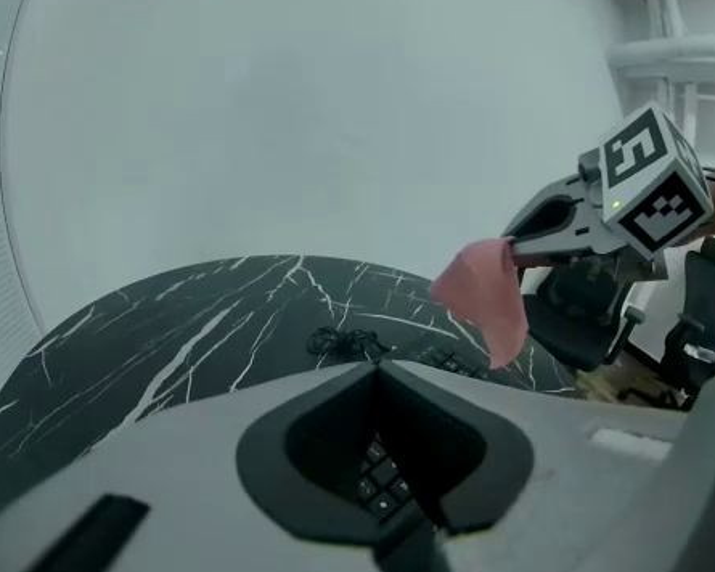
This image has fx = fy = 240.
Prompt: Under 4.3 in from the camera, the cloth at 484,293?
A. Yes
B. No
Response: B.

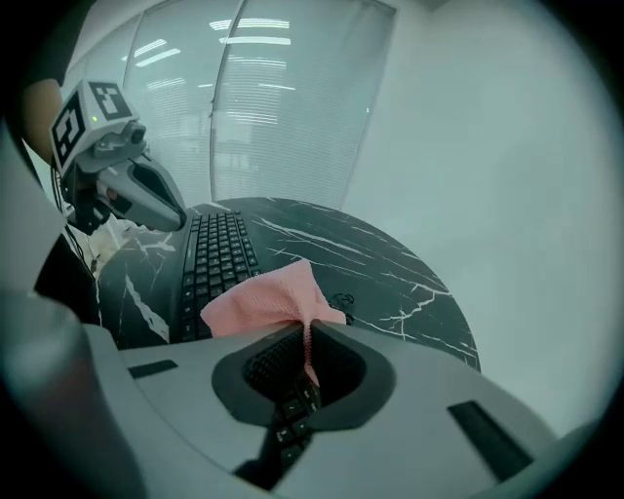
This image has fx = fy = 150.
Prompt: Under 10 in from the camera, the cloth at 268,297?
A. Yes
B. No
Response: A.

